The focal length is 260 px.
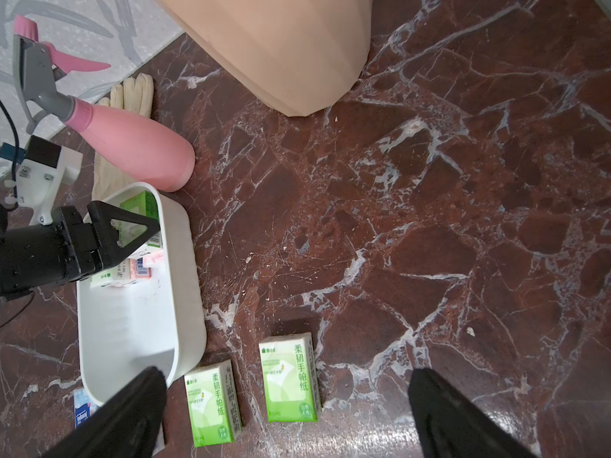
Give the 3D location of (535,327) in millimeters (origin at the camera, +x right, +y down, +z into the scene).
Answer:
(196, 79, 234)

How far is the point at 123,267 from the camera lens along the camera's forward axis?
1.104 ft

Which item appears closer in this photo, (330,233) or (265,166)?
(330,233)

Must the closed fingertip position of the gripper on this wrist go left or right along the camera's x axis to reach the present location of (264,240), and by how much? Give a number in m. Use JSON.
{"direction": "left", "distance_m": 0.047}

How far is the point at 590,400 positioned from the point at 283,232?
29.6 centimetres

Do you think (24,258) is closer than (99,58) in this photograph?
Yes

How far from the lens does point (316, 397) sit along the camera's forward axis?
10.43 inches

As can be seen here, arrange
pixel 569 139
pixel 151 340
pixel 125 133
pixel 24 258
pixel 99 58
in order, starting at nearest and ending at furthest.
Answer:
pixel 24 258, pixel 569 139, pixel 125 133, pixel 151 340, pixel 99 58

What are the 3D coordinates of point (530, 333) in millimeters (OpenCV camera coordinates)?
(192, 83, 235)

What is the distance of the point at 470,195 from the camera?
26.5 cm

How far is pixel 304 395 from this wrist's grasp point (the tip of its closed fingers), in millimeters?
190

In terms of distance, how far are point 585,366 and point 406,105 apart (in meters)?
0.267

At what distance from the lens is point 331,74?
26.5 cm

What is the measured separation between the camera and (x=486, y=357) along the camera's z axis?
24.1cm

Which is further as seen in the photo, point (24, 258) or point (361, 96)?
point (361, 96)

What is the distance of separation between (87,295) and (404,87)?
47.8 cm

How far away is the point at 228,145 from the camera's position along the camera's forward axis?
367 mm

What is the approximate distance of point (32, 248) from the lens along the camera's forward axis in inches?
8.73

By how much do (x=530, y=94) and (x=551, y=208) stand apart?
104 millimetres

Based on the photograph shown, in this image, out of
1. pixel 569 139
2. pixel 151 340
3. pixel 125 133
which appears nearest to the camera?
pixel 569 139

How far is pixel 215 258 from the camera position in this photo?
346 millimetres

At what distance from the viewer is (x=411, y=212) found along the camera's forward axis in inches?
10.97

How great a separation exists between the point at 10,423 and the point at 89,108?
0.572 meters

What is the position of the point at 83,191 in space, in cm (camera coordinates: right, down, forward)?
(-42.6, -6.7, 46.1)

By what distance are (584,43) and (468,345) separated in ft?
0.916

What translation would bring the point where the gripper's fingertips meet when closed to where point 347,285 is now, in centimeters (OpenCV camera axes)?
(5.2, 0.7, 19.2)

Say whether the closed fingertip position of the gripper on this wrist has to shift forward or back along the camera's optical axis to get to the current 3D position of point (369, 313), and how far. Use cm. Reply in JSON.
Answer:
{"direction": "forward", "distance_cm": 18.1}
